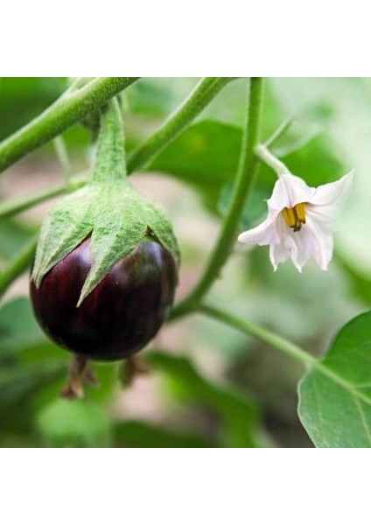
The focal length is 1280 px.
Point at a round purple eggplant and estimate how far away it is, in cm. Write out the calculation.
Location: (108, 301)
Opposite edges: (39, 322), (176, 280)
Span in pixels = sqrt((176 - 39)**2 + (322 - 280)**2) = 143 px
True span ~ 5.0 cm
Depth = focal length * true span / span in pixels = 1280 * 5.0 / 143 = 44.8 cm
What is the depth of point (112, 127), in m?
0.473
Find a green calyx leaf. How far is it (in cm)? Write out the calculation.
Location: (101, 215)
Opposite edges: (77, 304), (117, 107)
Span in pixels = sqrt((117 - 77)**2 + (304 - 107)**2) = 201 px
True span ~ 7.2 cm
Depth = focal length * true span / span in pixels = 1280 * 7.2 / 201 = 45.9 cm
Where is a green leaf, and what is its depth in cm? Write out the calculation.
Location: (213, 399)
Opposite edges: (150, 352), (258, 437)
Span in pixels = sqrt((258 - 150)**2 + (437 - 352)**2) = 137 px
True span ~ 7.2 cm
Depth = focal length * true span / span in pixels = 1280 * 7.2 / 137 = 67.3 cm
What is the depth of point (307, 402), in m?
0.472
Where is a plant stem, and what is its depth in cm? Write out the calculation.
Location: (234, 206)
Opposite edges: (193, 309), (262, 80)
Span in pixels = sqrt((262 - 193)**2 + (309 - 80)**2) = 239 px
True span ~ 9.4 cm
Depth = focal length * true span / span in pixels = 1280 * 9.4 / 239 = 50.3 cm
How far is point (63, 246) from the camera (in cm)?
44.9
